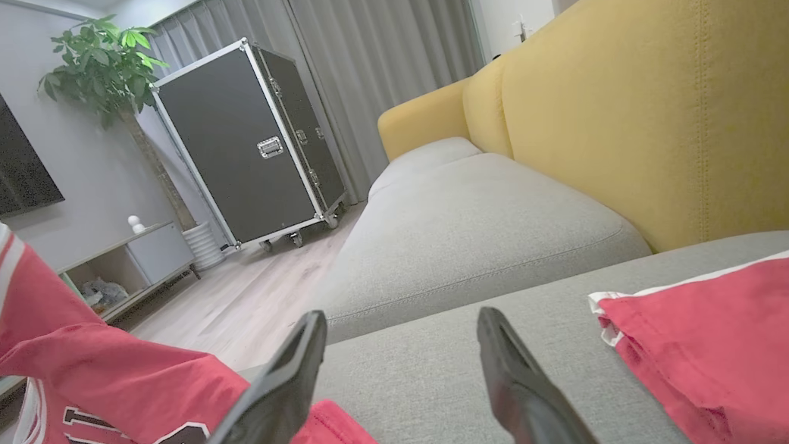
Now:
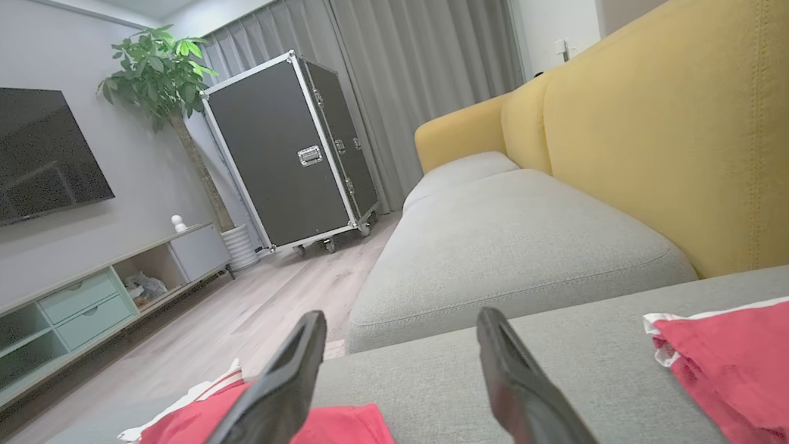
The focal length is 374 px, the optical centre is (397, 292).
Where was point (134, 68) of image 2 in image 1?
[77, 62]
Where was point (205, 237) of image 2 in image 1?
[166, 237]
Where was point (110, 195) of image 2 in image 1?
[59, 197]
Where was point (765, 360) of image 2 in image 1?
[707, 335]
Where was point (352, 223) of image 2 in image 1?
[319, 216]
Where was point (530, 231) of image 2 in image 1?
[489, 215]
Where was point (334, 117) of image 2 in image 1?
[293, 107]
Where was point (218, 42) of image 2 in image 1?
[167, 31]
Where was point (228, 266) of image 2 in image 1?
[192, 266]
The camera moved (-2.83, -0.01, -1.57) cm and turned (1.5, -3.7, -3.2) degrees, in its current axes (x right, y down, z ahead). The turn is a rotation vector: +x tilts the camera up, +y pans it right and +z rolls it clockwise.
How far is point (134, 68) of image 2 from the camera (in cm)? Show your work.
In image 1: (77, 62)
Lens distortion: too large to triangulate
Depth ≈ 274.0 cm
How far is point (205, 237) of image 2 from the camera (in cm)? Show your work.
In image 1: (166, 237)
Lens distortion: small
With the camera's turn undone = (166, 237) rotated by (-1.5, 3.7, 3.2) degrees = (202, 237)
Disparity in x = 202 − 205 = -3 px, too small to triangulate
Depth ≈ 281.8 cm
